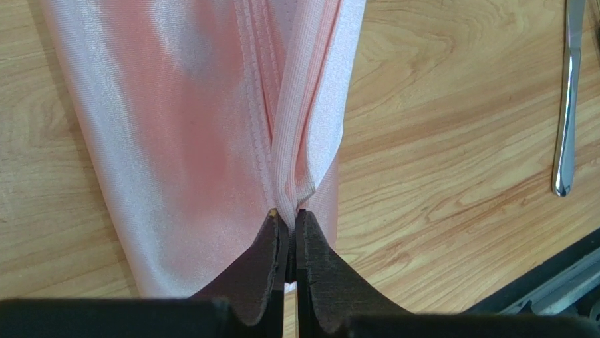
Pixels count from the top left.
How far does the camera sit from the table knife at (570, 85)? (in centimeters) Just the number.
28.2
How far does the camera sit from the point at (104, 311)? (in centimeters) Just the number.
3.3
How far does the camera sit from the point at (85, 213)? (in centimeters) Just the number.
16.2
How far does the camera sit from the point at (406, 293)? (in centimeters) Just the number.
25.0
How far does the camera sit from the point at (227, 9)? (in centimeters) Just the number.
16.8
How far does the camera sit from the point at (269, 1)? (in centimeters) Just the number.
17.2
